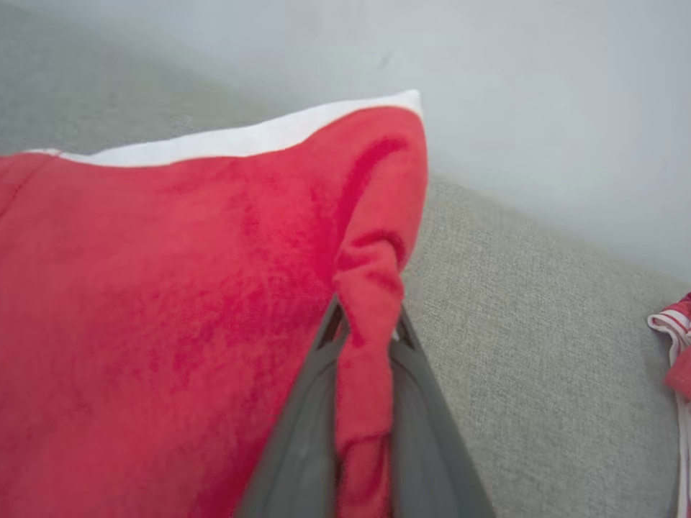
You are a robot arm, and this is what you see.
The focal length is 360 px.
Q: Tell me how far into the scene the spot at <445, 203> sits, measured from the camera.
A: 243 mm
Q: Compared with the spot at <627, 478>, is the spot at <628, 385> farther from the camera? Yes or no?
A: yes
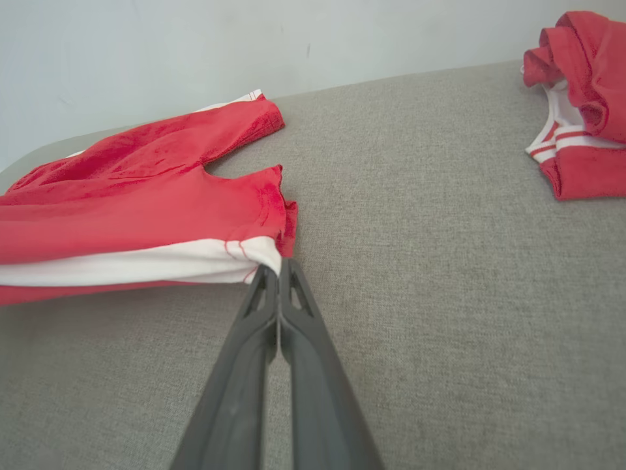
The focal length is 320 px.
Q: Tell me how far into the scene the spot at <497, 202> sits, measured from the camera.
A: 196 mm
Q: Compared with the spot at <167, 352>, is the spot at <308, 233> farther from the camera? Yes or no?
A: yes
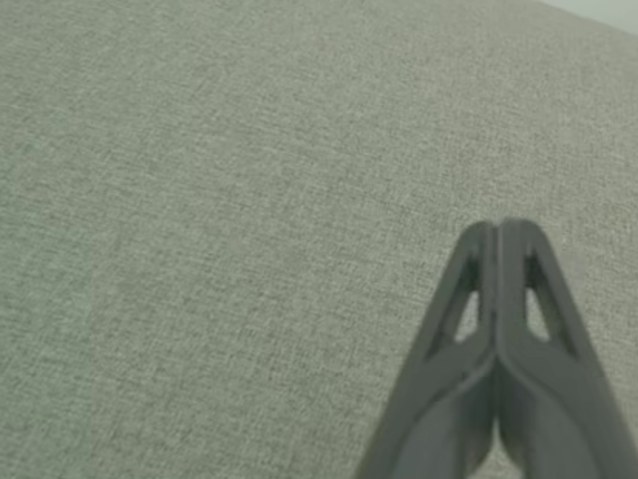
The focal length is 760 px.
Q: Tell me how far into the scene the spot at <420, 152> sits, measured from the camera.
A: 274 mm
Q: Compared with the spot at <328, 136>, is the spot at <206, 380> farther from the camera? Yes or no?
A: no
